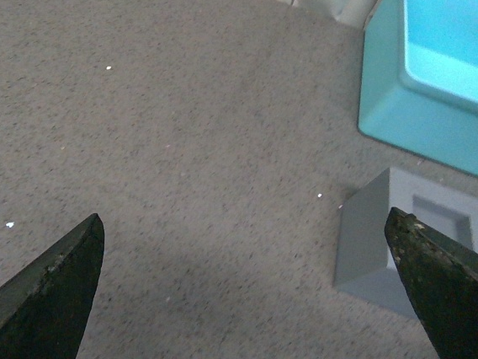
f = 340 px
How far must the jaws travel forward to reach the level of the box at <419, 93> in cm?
23.9 cm.

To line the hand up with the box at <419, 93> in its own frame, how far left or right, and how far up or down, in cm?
Right: 19.8 cm, down: 3.9 cm.

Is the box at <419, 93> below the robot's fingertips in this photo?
No.

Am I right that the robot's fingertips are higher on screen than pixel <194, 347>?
Yes.

